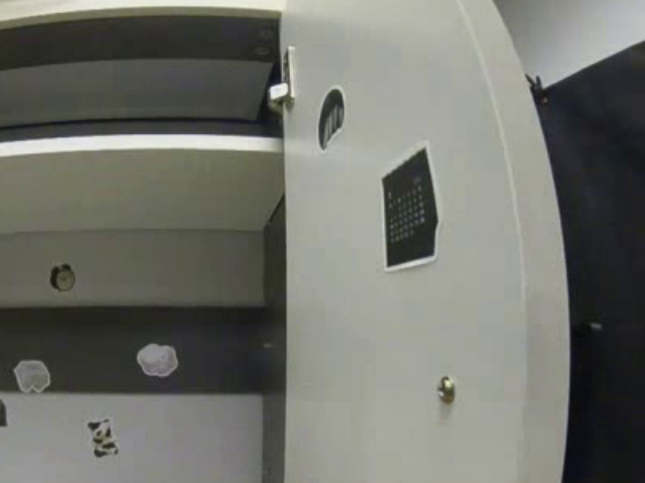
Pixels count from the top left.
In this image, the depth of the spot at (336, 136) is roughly 0.286 m.
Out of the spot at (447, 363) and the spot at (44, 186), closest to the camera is the spot at (447, 363).
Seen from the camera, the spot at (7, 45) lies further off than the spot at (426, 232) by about 0.289 m.
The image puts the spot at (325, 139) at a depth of 0.307 m.
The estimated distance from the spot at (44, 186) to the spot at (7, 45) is 0.206 m.
